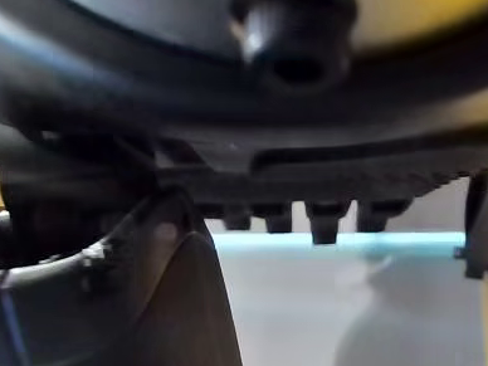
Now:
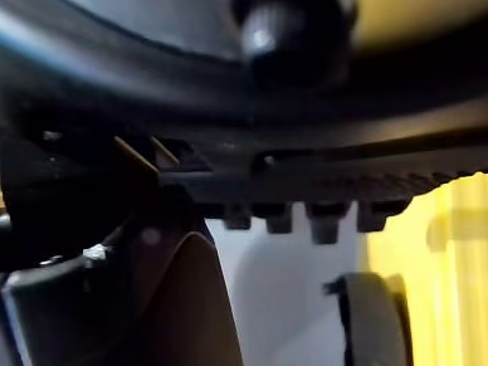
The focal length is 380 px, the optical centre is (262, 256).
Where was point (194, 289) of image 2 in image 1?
on the gripper
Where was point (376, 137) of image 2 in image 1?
on the gripper
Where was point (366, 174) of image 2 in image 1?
on the gripper
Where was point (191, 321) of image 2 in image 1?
on the gripper
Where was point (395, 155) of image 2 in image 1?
on the gripper
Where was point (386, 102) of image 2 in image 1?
on the gripper
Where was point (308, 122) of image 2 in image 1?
on the gripper
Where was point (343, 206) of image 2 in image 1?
on the gripper
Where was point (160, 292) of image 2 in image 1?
on the gripper
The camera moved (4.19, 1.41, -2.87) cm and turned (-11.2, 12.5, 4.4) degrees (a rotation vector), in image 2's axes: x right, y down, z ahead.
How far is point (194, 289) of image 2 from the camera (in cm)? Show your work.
In image 1: it moves with the camera, so can't triangulate
Estimated depth ~ 7.2 cm
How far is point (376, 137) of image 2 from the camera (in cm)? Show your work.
In image 1: it moves with the camera, so can't triangulate
Estimated depth ~ 6.1 cm
